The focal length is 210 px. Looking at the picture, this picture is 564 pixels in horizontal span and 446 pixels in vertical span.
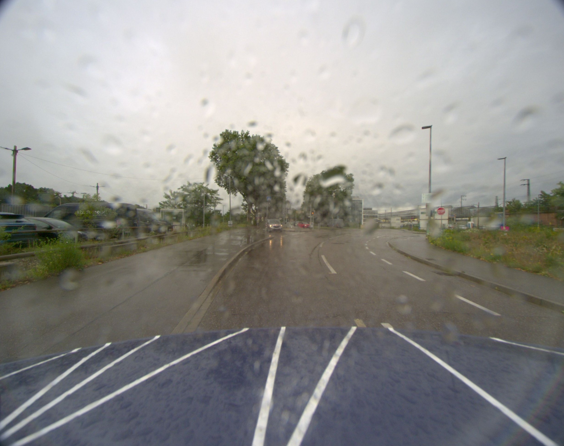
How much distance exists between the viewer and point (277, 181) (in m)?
49.5

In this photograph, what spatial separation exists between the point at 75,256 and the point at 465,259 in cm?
1354

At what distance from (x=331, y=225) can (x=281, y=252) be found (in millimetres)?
50354

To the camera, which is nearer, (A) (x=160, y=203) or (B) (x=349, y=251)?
(B) (x=349, y=251)

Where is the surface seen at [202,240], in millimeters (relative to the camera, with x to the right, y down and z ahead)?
(-5447, 1202, 14493)

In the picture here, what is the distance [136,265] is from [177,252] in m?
2.51

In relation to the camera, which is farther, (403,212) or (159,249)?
(403,212)

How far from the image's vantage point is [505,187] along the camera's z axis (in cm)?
2245

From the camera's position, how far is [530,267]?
643 cm

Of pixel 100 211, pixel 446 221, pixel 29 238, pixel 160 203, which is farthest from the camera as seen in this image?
pixel 446 221

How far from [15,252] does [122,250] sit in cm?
269

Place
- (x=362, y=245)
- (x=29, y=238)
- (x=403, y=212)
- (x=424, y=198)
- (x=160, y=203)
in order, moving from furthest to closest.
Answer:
(x=403, y=212), (x=160, y=203), (x=424, y=198), (x=362, y=245), (x=29, y=238)

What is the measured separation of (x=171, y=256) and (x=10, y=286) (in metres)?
4.16

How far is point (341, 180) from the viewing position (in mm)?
72982

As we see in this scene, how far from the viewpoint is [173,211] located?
21710mm

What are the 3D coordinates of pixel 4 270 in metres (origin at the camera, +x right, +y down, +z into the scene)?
(-6.03, 1.03, 4.60)

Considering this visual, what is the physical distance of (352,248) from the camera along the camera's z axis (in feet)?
39.8

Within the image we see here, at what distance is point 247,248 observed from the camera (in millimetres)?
11520

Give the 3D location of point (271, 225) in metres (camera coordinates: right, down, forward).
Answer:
(-1.29, 0.28, 27.24)

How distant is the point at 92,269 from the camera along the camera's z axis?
6.28m

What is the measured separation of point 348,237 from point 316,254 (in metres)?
11.2

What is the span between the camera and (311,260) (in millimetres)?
8231

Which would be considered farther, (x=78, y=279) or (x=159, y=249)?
(x=159, y=249)
